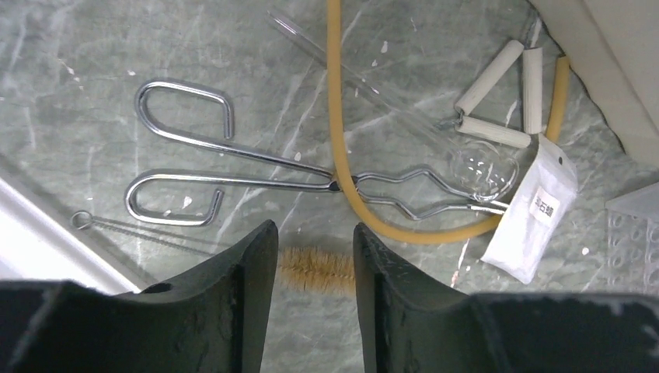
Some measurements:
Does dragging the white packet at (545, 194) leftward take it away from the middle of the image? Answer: no
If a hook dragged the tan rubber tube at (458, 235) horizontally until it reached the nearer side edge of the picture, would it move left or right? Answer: right
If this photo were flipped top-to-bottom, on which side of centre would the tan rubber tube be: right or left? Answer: right
